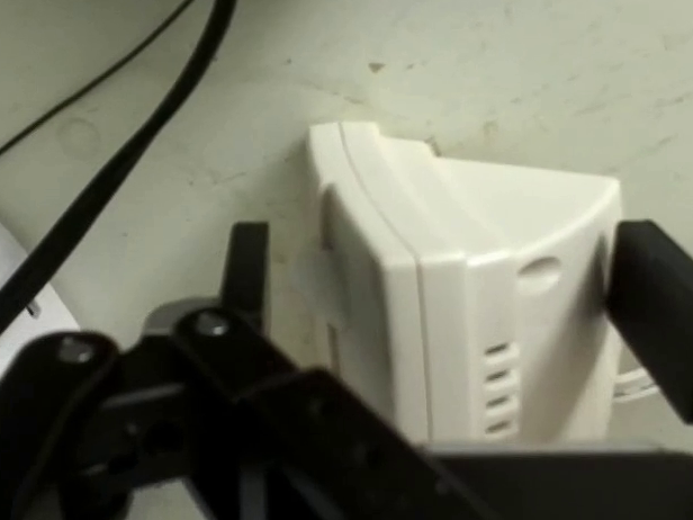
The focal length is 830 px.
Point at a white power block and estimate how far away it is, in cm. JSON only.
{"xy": [451, 277], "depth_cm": 13.3}
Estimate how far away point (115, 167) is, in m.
0.167
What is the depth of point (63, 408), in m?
0.102
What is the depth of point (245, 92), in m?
0.191
